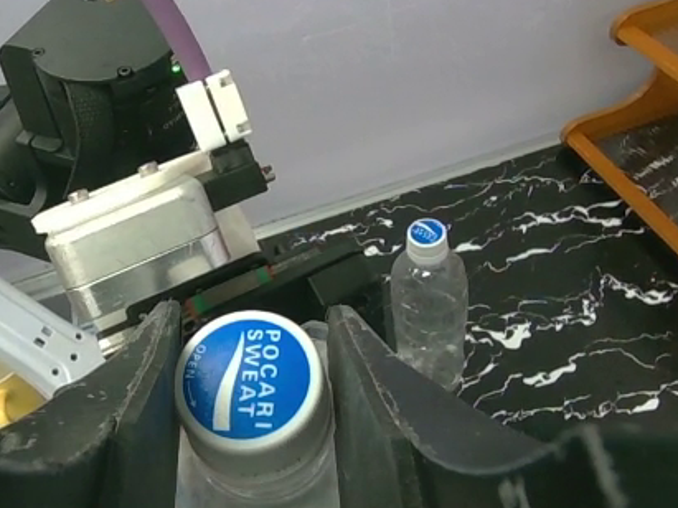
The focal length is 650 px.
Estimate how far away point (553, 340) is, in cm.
64.2
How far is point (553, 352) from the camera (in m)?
0.634
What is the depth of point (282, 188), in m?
0.854
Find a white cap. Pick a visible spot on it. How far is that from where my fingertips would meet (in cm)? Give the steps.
Where the fingertips would meet: at (259, 317), depth ≈ 14.9 cm
White cap: at (428, 235), depth ≈ 49.3 cm
Forward = object depth - fingertip depth = 49.3 - 14.9 = 34.4 cm
Right of the fingertips ≈ 12.4 cm
Down from the fingertips ≈ -1.8 cm
Total distance = √(forward² + right² + down²) = √(34.4² + 12.4² + (-1.8)²) = 36.6 cm
